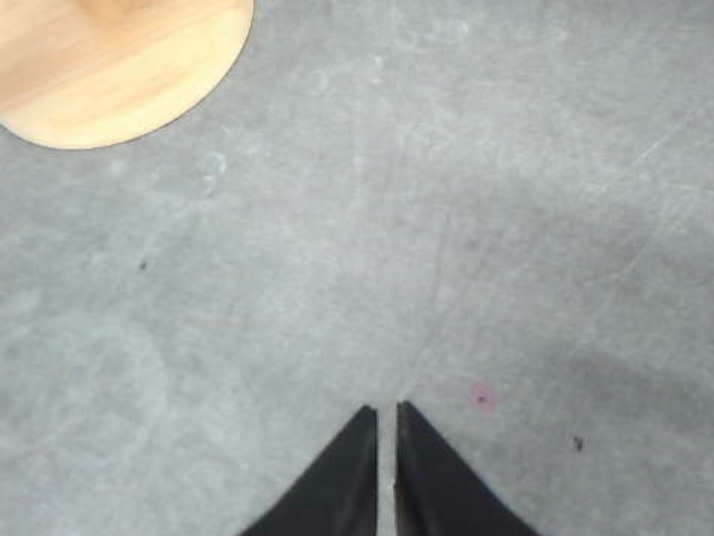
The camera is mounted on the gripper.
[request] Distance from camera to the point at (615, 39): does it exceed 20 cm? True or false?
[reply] True
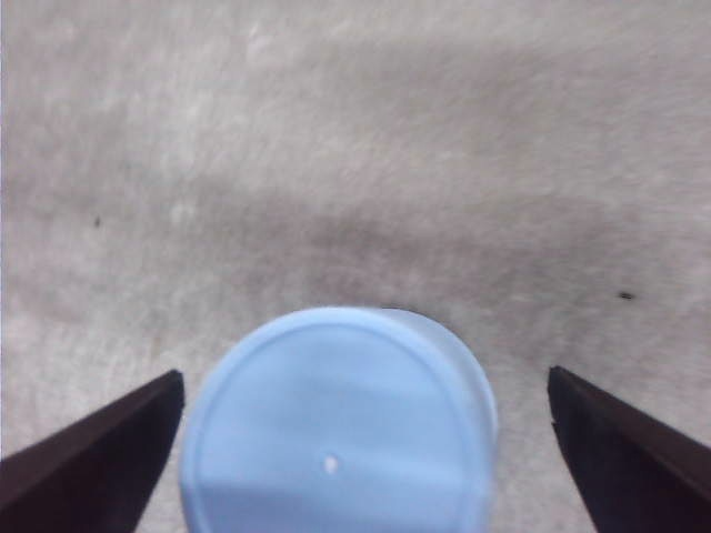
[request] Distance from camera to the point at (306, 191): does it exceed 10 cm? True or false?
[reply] True
